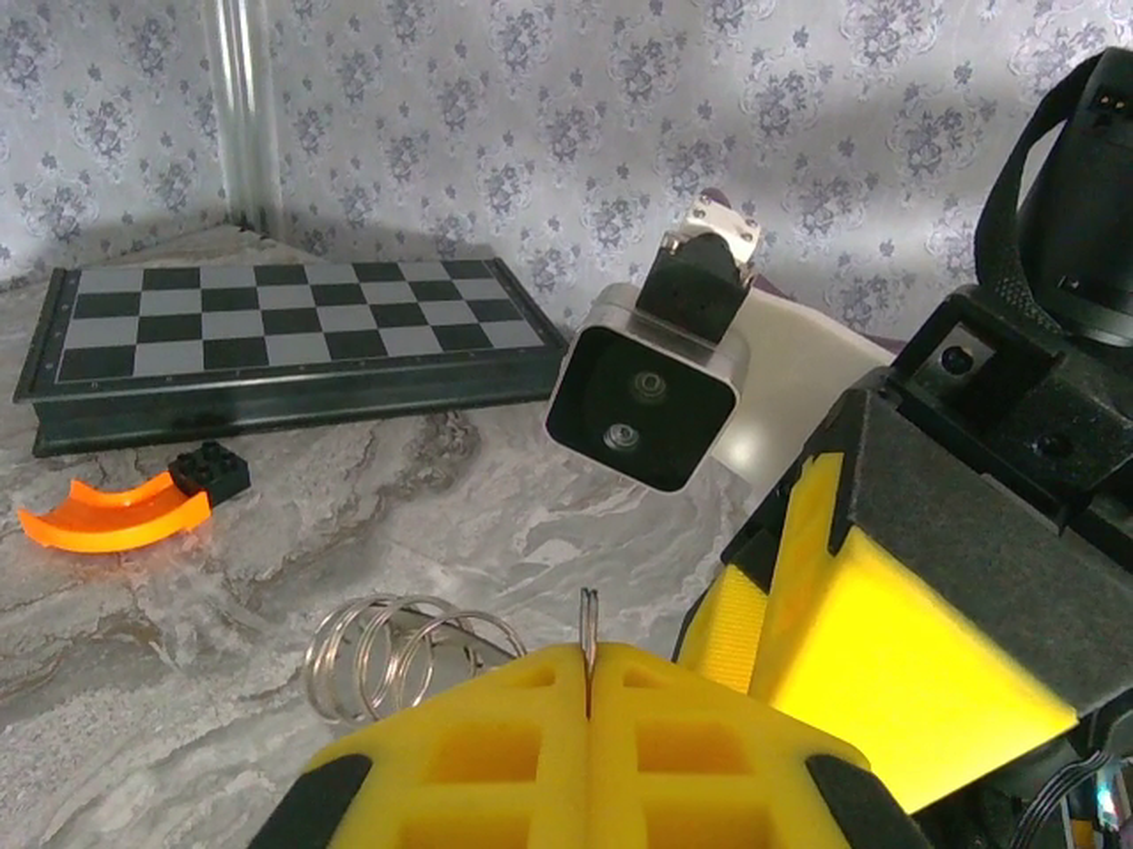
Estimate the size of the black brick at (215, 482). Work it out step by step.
Real size ≈ 3.6 cm
Edge pixels: (198, 448), (225, 501)
Size in the image = sqrt((225 - 198)^2 + (501 - 448)^2) = 59 px
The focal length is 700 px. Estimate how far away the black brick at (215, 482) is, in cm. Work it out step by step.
Distance from the camera = focal length * real size / size in the image = 700 * 3.6 / 59 = 42.7 cm
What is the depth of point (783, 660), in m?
0.096
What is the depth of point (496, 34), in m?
0.601
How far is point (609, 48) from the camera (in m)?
0.569
